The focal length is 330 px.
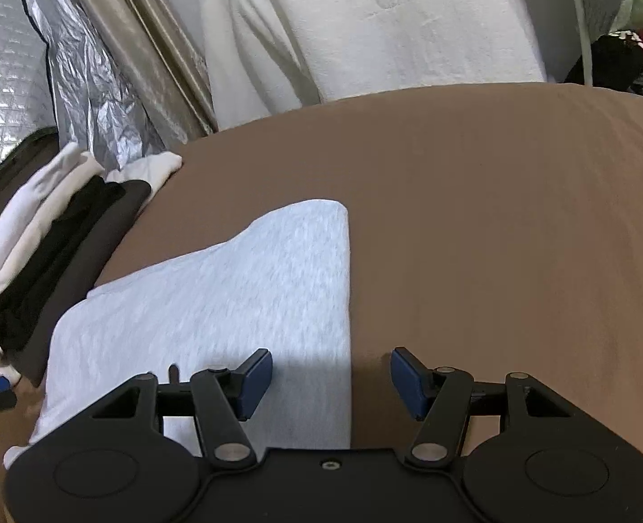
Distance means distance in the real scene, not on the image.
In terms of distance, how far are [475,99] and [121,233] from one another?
0.533 meters

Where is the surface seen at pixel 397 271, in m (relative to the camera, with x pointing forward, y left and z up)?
(0.203, -0.048, -0.006)

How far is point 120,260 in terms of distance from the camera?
0.398 meters

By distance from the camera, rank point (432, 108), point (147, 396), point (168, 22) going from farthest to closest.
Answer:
1. point (168, 22)
2. point (432, 108)
3. point (147, 396)

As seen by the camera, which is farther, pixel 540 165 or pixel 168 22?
pixel 168 22

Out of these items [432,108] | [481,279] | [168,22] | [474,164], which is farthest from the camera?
[168,22]

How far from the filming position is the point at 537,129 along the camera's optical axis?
0.257 m

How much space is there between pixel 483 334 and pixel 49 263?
21.31 inches

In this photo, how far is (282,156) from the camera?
0.395 meters

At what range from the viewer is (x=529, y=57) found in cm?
43.8

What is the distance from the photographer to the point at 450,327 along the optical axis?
163mm

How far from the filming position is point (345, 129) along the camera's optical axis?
0.385 metres

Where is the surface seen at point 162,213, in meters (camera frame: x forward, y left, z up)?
(0.437, 0.230, 0.071)

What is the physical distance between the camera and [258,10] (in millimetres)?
565

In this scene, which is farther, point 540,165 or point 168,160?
point 168,160

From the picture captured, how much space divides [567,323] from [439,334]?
72 millimetres

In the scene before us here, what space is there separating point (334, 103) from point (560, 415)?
0.511m

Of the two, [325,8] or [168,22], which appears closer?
[325,8]

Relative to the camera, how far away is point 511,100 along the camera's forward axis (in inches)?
12.44

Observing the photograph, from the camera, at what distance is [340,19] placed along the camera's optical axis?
1.713 feet

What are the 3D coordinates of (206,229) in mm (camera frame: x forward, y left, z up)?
(340, 124, 35)

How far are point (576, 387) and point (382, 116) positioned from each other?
0.357 meters

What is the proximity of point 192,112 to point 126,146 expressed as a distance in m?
0.288
